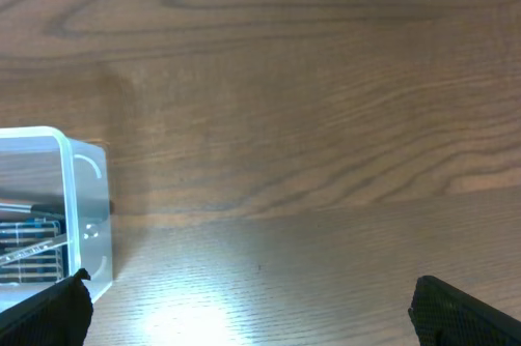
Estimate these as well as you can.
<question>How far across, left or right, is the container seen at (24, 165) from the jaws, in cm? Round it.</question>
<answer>left: 26 cm</answer>
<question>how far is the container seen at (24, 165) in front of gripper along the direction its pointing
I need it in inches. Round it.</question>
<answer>~11 in</answer>
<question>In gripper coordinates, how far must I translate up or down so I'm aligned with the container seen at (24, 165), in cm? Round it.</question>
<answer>down: 7 cm</answer>
